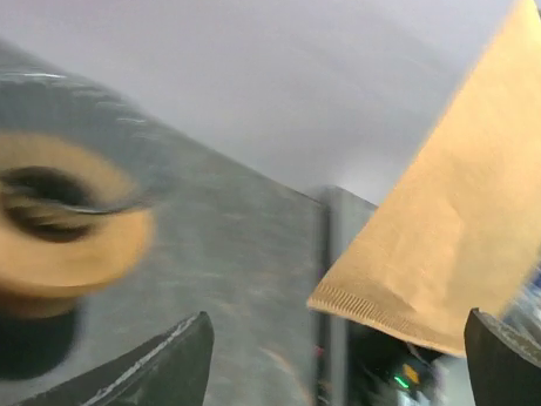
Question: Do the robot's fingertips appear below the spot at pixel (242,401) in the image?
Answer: Nope.

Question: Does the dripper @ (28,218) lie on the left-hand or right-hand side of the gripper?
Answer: Left.

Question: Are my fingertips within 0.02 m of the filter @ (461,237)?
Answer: Nope.

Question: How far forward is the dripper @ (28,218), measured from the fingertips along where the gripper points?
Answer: 115 mm.

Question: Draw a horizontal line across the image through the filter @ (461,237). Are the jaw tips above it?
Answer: Nope.

